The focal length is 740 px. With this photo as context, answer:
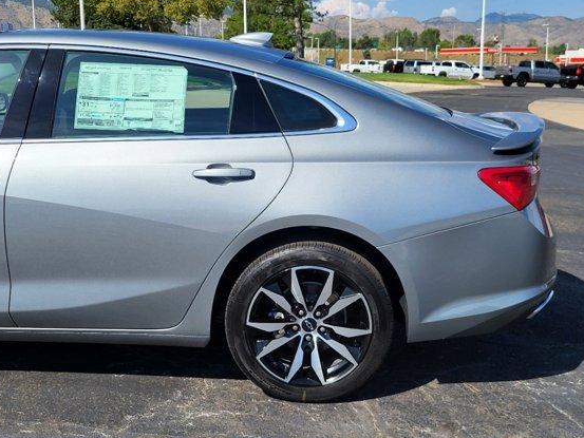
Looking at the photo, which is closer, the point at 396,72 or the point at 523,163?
the point at 523,163

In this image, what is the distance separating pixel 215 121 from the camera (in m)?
3.46

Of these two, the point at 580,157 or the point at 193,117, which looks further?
the point at 580,157

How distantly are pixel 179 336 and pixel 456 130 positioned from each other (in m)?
1.64

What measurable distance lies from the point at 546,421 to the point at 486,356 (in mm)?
760

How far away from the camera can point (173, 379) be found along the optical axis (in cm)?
382

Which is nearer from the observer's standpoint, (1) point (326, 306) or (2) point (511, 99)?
(1) point (326, 306)

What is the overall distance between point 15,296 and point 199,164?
1.08 metres

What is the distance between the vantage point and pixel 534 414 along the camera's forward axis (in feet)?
11.3

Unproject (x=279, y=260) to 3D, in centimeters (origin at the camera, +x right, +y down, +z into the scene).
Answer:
(-6, 19, 335)

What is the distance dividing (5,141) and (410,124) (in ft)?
6.20

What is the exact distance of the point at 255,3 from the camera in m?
56.4

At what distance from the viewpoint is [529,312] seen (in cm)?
350

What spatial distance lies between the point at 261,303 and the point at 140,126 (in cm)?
100

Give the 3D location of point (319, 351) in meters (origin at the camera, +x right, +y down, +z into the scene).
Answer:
(0.13, 0.63, 3.48)

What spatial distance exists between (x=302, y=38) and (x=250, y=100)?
53689 millimetres

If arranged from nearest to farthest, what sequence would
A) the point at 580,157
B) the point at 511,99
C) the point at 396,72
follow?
the point at 580,157 → the point at 511,99 → the point at 396,72

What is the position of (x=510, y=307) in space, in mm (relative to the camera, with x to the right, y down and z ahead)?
(1018, 413, 3423)

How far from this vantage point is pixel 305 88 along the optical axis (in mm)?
3493

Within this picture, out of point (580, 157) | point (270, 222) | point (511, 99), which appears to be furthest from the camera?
point (511, 99)

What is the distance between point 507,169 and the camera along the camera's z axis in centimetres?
338

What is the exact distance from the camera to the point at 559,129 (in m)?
16.7

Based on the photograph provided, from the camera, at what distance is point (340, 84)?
11.7 ft
